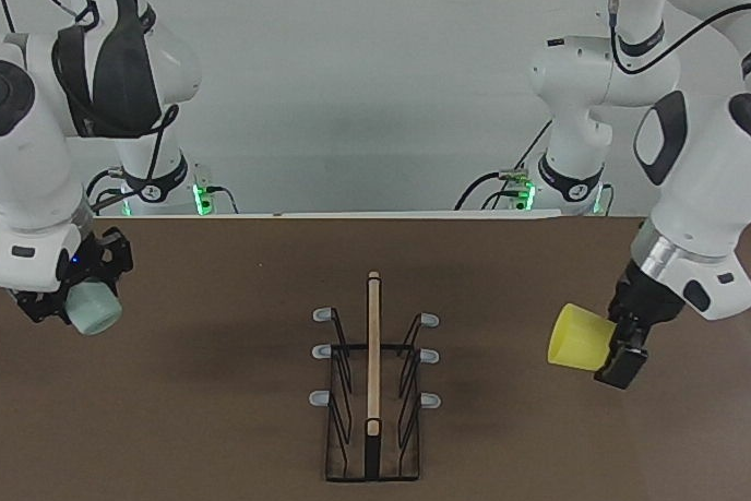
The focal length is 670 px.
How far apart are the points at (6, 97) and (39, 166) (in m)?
0.060
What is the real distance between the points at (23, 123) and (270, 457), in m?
0.556
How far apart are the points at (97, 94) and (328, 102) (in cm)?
122.0
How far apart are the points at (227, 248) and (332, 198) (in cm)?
88.9
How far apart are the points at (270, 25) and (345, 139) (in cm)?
36.8
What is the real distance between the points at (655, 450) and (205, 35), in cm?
135.1
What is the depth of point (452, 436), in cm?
98.8
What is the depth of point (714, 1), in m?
0.734
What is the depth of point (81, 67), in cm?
60.9
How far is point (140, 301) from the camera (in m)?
1.124
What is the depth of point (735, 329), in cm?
111.0
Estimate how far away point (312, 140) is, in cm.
185.6
